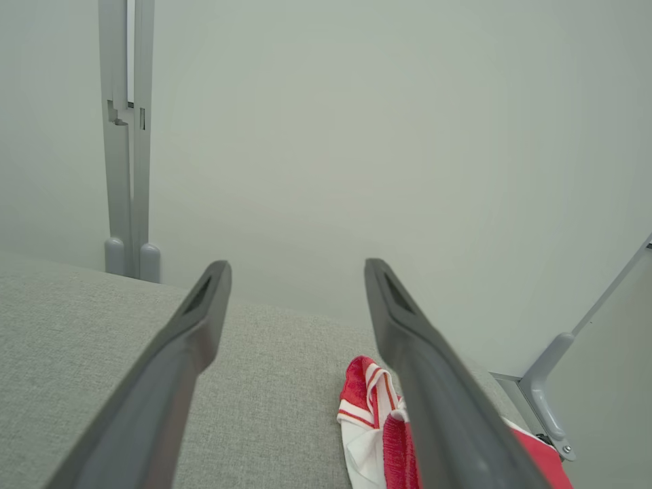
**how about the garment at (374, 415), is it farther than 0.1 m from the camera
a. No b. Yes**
b

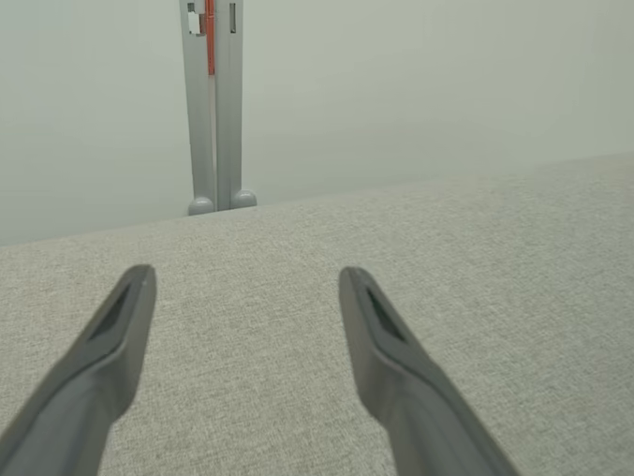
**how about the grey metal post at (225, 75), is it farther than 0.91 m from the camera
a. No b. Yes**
a

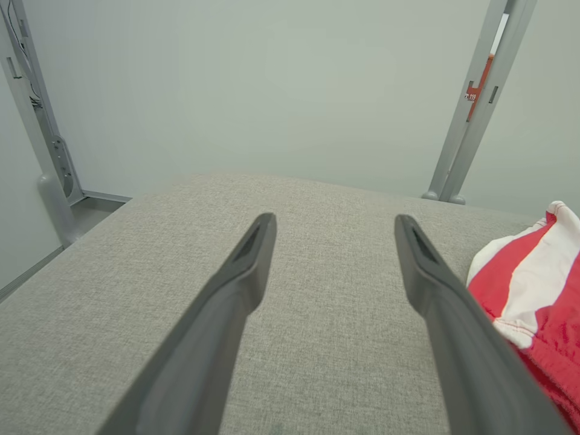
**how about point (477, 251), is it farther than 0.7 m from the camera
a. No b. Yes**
a

